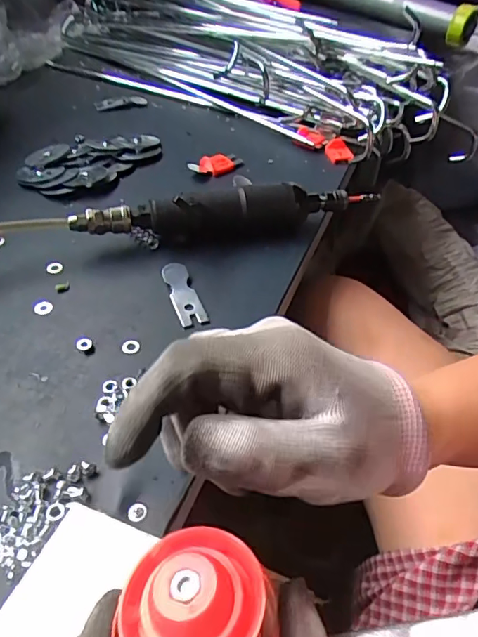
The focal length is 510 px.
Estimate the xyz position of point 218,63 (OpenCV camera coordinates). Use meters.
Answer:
(-0.028, -0.341, 0.679)

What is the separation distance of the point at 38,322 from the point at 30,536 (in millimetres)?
162

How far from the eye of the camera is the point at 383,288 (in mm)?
757

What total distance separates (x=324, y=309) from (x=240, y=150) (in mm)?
217

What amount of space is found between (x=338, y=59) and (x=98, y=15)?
18.00 inches

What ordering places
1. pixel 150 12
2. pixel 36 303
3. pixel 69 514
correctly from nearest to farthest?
pixel 69 514 < pixel 36 303 < pixel 150 12

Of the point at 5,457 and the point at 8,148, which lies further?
the point at 8,148

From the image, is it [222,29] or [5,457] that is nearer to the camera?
[5,457]

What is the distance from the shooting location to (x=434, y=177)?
1301 millimetres

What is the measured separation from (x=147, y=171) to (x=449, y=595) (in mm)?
468

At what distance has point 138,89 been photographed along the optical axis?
680mm

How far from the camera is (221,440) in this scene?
16.4 centimetres

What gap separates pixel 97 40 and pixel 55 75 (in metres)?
0.12

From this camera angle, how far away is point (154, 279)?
0.41 metres

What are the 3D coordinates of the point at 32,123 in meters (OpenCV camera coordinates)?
(-0.243, -0.230, 0.603)

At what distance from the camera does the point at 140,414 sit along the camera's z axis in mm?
175

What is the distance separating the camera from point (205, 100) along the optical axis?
66.5cm

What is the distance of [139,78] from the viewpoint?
2.326ft

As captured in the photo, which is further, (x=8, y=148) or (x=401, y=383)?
(x=8, y=148)

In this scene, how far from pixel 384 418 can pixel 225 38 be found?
63.5 centimetres

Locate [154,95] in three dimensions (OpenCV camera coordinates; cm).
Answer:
(-11.2, -29.4, 67.2)

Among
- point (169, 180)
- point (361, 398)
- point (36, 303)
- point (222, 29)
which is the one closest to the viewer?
point (361, 398)

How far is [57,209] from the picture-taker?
0.49 metres
